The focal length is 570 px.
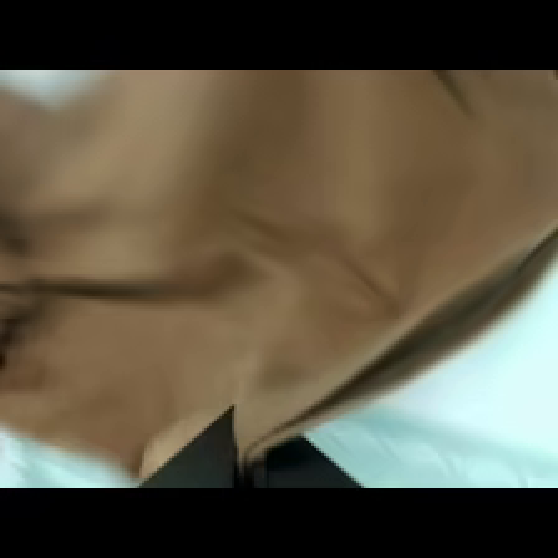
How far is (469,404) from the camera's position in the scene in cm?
28.2

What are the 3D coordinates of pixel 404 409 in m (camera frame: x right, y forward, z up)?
(0.086, 0.304, -0.053)

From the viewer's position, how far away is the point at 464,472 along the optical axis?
0.293m

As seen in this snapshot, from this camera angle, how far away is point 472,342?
0.892 ft

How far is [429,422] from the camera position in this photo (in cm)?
29.7

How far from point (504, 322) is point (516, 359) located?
1.8 cm

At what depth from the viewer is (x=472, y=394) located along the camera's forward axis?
11.00 inches

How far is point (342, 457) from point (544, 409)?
0.117m

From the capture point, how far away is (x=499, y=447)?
27.9 cm

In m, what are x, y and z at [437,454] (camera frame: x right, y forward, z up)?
(0.102, 0.300, -0.076)

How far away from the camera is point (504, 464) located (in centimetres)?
28.0

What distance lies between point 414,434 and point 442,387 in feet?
0.109

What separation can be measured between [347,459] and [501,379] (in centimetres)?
10.5

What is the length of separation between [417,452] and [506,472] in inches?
1.74

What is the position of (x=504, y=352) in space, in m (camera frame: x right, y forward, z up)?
(0.121, 0.265, -0.020)

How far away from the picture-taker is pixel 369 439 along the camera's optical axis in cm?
32.2

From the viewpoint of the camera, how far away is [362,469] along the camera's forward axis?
33.1cm
